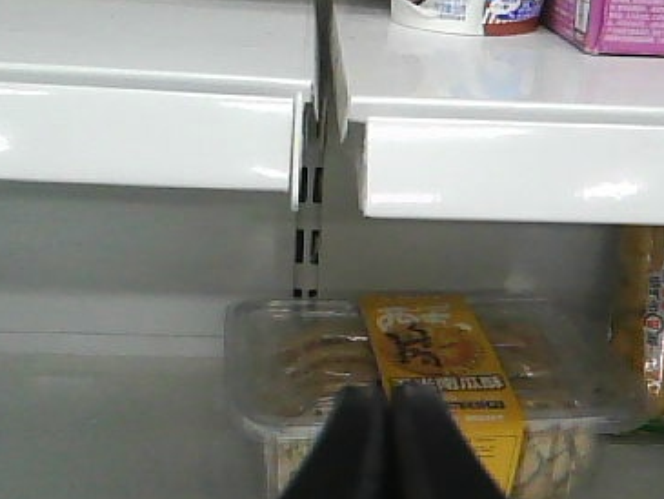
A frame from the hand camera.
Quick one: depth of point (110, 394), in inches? 26
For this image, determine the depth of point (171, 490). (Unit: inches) 22
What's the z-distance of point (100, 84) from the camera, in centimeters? 27
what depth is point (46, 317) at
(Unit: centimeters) 69
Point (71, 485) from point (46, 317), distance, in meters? 0.17
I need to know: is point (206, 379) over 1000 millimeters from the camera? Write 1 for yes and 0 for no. 0
